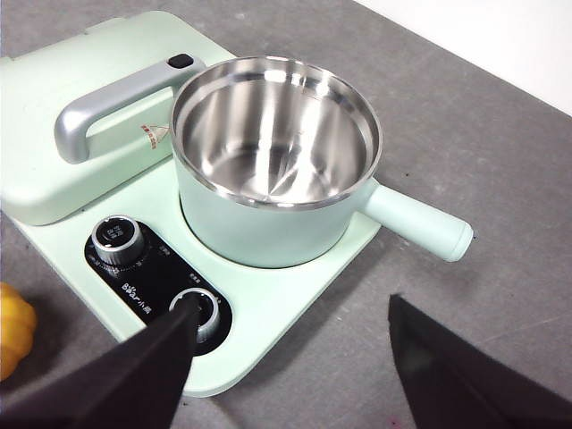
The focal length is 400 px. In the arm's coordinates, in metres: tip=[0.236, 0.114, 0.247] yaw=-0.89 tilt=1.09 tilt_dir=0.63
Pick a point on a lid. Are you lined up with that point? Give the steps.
Lid: pixel (45, 188)
Where the gripper would land if lowered straight down: below the image
Error right in the image ≈ -0.172 m
Error up in the image ≈ 0.150 m
Image right, in the arm's axes = (cos(yaw), sin(yaw)) = (cos(-0.89), sin(-0.89)) = (0.629, -0.777)
Image up, in the arm's axes = (-sin(yaw), cos(yaw)) = (0.777, 0.629)
Move = error right * image right + error up * image up = -0.172 * (0.629, -0.777) + 0.150 * (0.777, 0.629) = (0.008, 0.228) m
Goal = tip + move = (0.236, 0.114) + (0.008, 0.228) = (0.244, 0.342) m
Length of the move = sqrt(0.008^2 + 0.228^2) = 0.228 m
Lined up (within 0.02 m)? 0.228 >= 0.02, so no
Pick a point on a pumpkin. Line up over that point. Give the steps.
Pumpkin: pixel (16, 313)
Where the gripper would land if lowered straight down: below the image
Error right in the image ≈ -0.181 m
Error up in the image ≈ 0.076 m
Image right, in the arm's axes = (cos(yaw), sin(yaw)) = (cos(-0.89), sin(-0.89)) = (0.629, -0.777)
Image up, in the arm's axes = (-sin(yaw), cos(yaw)) = (0.777, 0.629)
Move = error right * image right + error up * image up = -0.181 * (0.629, -0.777) + 0.076 * (0.777, 0.629) = (-0.055, 0.188) m
Goal = tip + move = (0.236, 0.114) + (-0.055, 0.188) = (0.181, 0.302) m
Length of the move = sqrt((-0.055)^2 + 0.188^2) = 0.196 m
Lined up before the move (within 0.02 m)? 0.196 >= 0.02, so no
